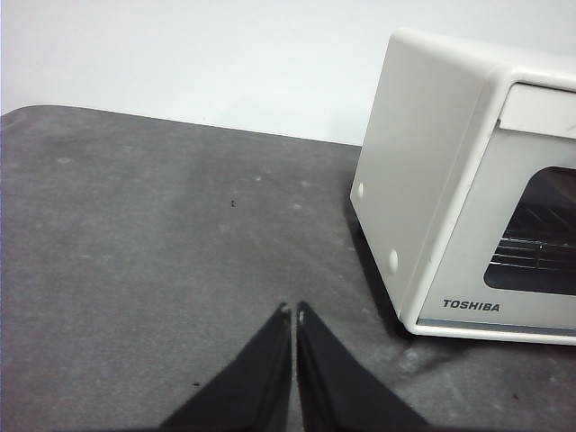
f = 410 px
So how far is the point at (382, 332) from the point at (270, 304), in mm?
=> 90 millimeters
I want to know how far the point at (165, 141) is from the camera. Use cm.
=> 58.9 centimeters
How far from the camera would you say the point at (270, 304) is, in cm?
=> 32.3 centimeters
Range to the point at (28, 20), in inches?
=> 22.9 inches
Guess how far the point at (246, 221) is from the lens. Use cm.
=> 42.8 centimeters
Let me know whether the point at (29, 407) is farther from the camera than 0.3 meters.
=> Nope
